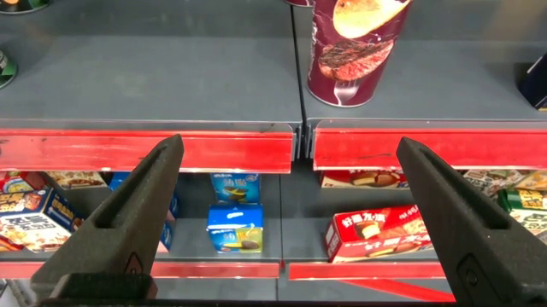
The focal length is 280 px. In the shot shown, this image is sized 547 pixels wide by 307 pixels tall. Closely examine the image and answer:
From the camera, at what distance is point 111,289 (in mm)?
60

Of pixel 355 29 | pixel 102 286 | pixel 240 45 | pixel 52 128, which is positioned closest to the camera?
pixel 102 286

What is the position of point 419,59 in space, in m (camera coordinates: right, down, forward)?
(0.159, -0.102, 0.302)

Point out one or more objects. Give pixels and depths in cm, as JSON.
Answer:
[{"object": "red price rail", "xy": [214, 149], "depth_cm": 24.8}]

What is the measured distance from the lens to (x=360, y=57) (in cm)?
21.7

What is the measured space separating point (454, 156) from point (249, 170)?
0.188 m

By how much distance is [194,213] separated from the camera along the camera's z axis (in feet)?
2.026

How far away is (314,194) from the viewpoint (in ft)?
2.160

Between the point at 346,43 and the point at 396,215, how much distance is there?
40.4 centimetres

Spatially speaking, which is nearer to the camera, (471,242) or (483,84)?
(471,242)

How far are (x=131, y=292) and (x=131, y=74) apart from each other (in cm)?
27.5

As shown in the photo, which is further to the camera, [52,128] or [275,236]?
[275,236]

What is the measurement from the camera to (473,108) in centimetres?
26.0

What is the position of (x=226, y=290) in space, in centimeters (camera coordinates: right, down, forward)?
(-10.1, 29.9, 60.3)

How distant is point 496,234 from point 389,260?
563 millimetres

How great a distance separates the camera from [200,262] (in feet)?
1.845

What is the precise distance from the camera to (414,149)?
0.114m

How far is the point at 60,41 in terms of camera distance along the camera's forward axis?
1.050 feet
